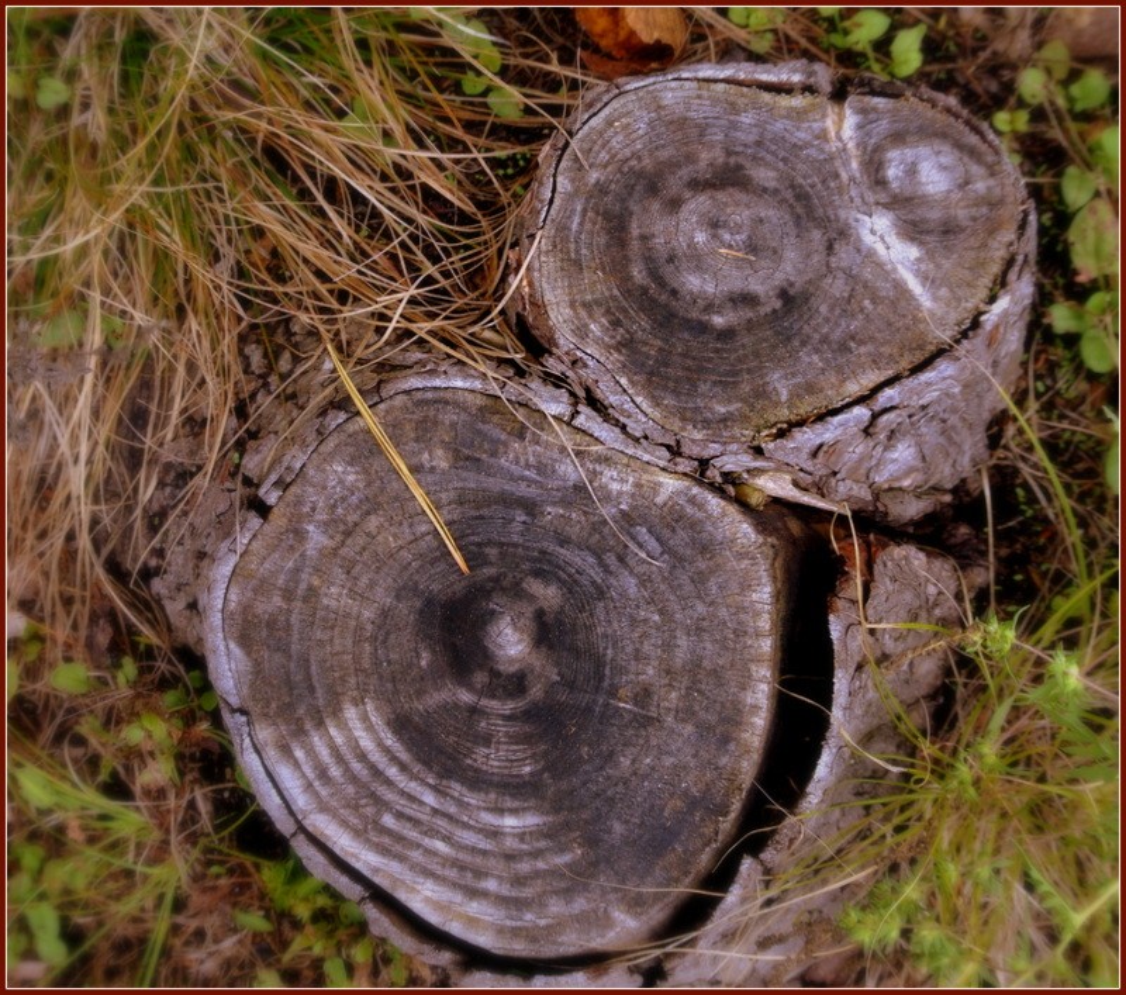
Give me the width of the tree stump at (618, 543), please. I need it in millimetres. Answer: 284 mm
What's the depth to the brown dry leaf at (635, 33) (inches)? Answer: 19.2 in
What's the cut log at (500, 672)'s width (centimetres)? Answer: 23.4 cm
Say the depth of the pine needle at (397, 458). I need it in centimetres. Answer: 39.8 cm
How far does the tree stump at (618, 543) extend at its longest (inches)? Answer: 16.1 in
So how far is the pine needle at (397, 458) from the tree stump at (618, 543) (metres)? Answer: 0.096 m
